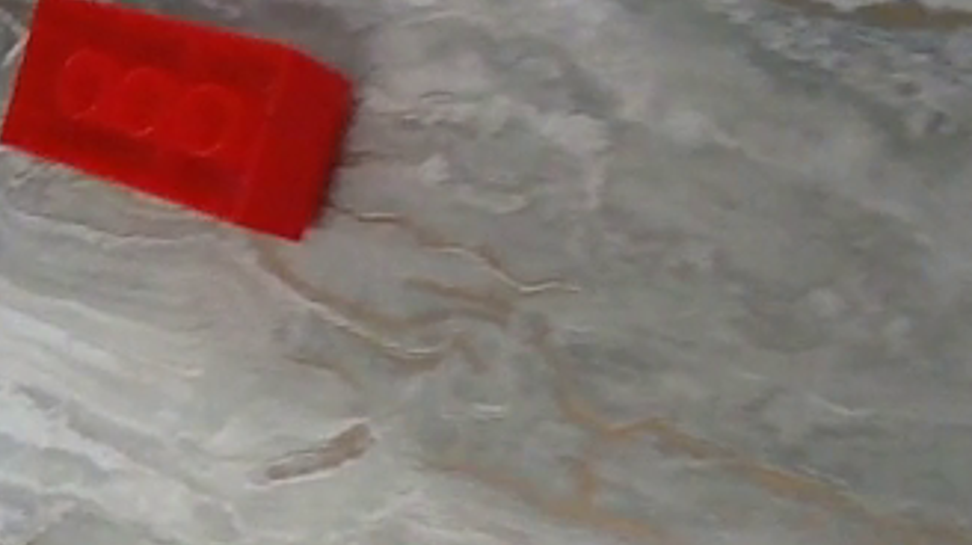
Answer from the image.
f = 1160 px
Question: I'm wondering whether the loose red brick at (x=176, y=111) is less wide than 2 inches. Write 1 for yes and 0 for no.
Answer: 1

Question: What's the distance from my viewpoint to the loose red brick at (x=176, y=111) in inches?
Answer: 8.1 inches

